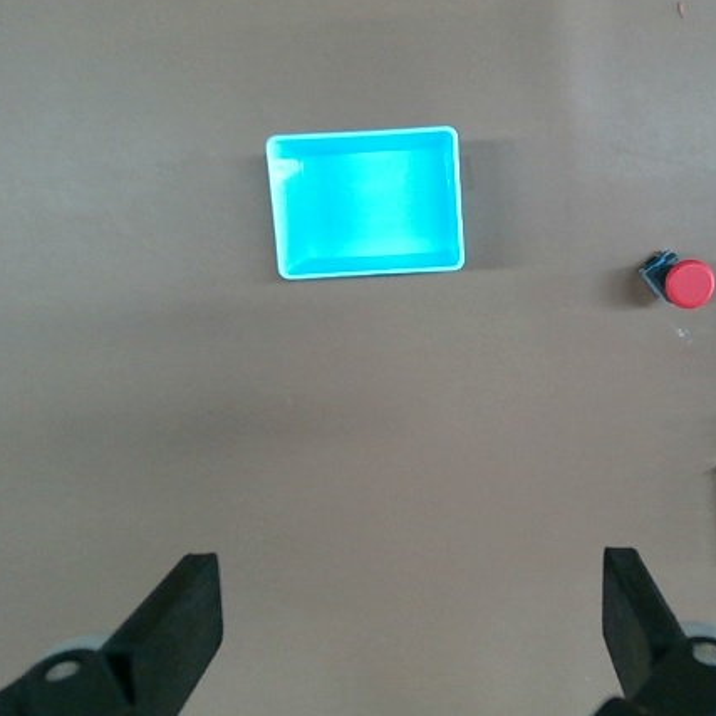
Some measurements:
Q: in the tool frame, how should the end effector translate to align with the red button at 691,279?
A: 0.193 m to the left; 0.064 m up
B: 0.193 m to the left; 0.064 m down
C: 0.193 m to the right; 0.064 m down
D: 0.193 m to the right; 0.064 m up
D
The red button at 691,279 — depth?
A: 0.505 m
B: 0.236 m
A
